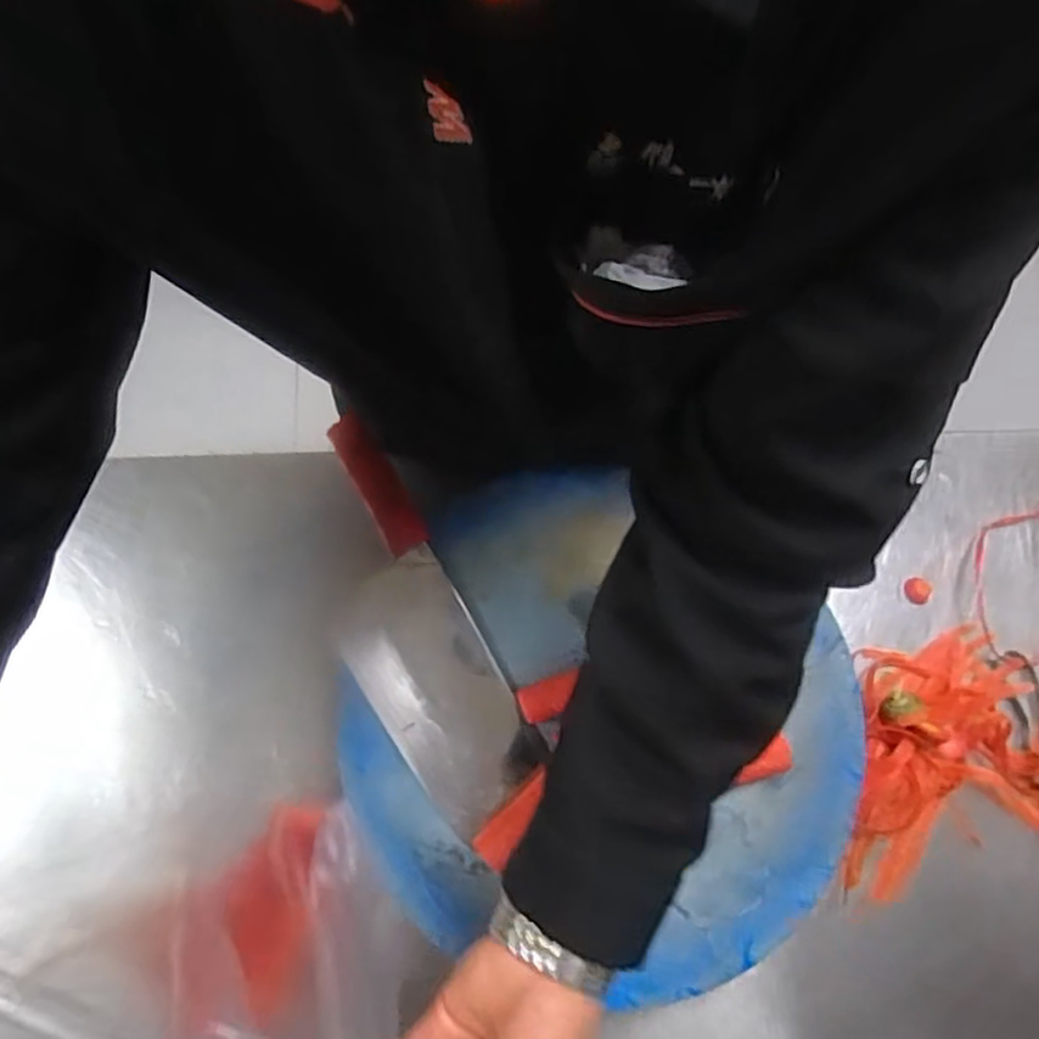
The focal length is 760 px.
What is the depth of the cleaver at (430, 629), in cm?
61.6
